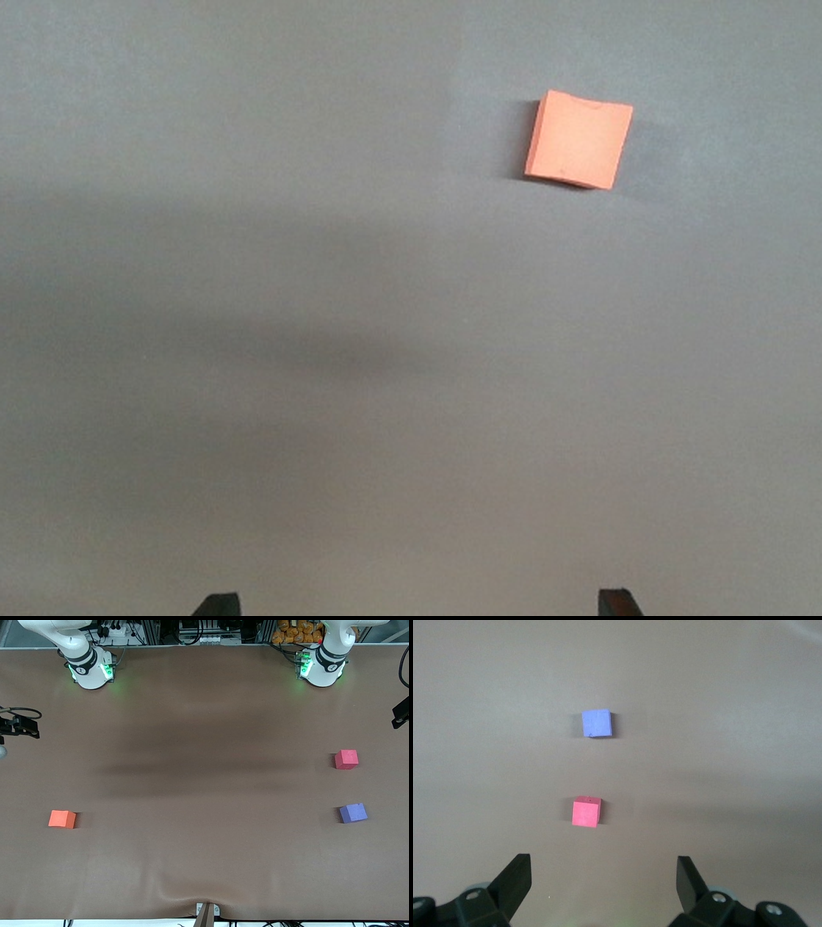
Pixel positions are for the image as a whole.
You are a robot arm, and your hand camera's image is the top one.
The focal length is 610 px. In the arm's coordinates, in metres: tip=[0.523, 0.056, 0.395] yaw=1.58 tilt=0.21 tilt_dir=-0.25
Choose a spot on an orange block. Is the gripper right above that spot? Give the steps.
Orange block: pixel (578, 140)
Going straight down, the gripper lands at: (468, 306)
Offset right in the picture ≈ 0.083 m
Offset up in the picture ≈ 0.135 m
Picture right, in the arm's axes = (cos(yaw), sin(yaw)) = (cos(1.58), sin(1.58)) = (-0.009, 1.000)
Picture up, in the arm's axes = (-sin(yaw), cos(yaw)) = (-1.000, -0.009)
Move = offset right × picture right + offset up × picture up = 0.083 × (-0.009, 1.000) + 0.135 × (-1.000, -0.009) = (-0.136, 0.082) m
Goal = tip + move = (0.523, 0.056) + (-0.136, 0.082) = (0.387, 0.138) m
Length of the move = √((-0.136)² + 0.082²) = 0.159 m
Lined up (within 0.02 m)? 0.159 ≥ 0.02, so no
